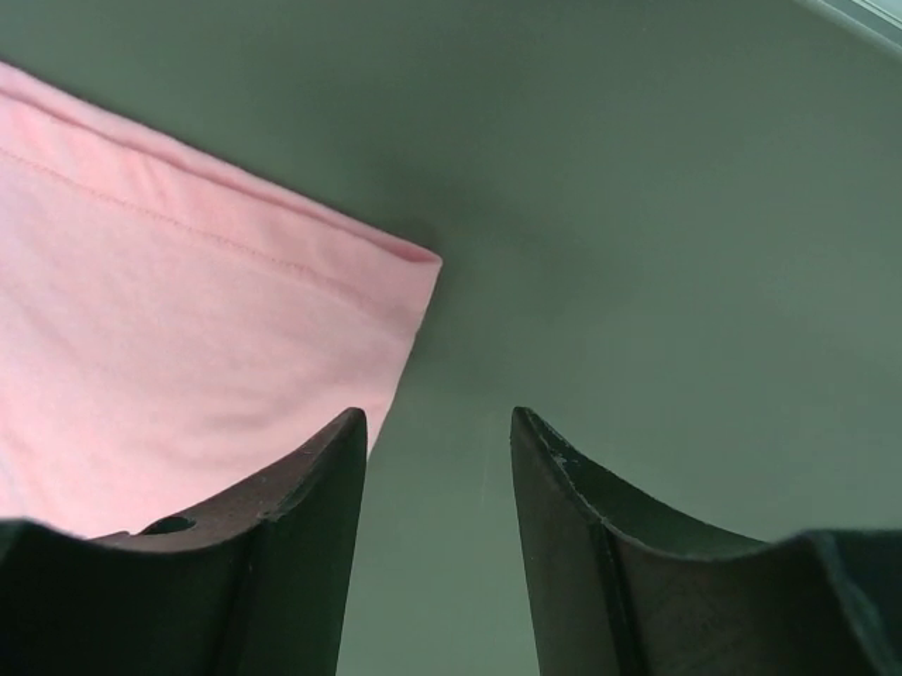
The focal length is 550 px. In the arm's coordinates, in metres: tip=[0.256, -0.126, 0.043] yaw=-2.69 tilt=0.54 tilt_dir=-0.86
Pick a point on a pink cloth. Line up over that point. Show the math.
Pink cloth: pixel (195, 313)
Going straight down, the gripper lands at: (455, 367)
Gap right in the image ≈ -0.088 m
Gap up in the image ≈ 0.015 m
Image right, in the arm's axes = (cos(yaw), sin(yaw)) = (cos(-2.69), sin(-2.69)) = (-0.900, -0.436)
Image up, in the arm's axes = (-sin(yaw), cos(yaw)) = (0.436, -0.900)
Move = gap right * image right + gap up * image up = -0.088 * (-0.900, -0.436) + 0.015 * (0.436, -0.900) = (0.086, 0.025) m
Goal = tip + move = (0.256, -0.126) + (0.086, 0.025) = (0.342, -0.101) m
Distance to move = sqrt(0.086^2 + 0.025^2) = 0.090 m
Lined up to begin with (within 0.02 m)? 0.090 >= 0.02, so no
